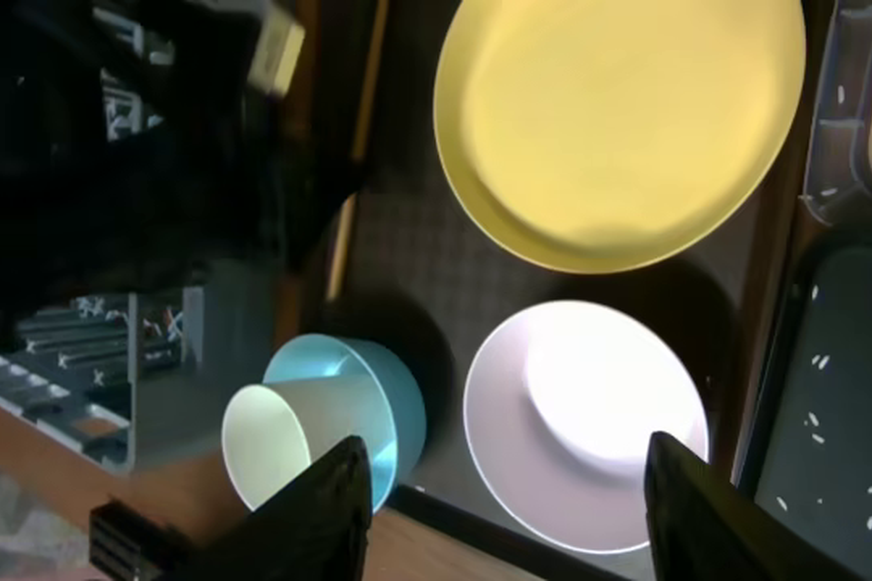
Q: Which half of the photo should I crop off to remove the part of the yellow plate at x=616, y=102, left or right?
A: right
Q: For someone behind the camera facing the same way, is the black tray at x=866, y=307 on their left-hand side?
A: no
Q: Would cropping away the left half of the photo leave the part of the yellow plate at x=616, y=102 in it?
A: yes
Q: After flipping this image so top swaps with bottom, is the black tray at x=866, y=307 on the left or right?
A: right
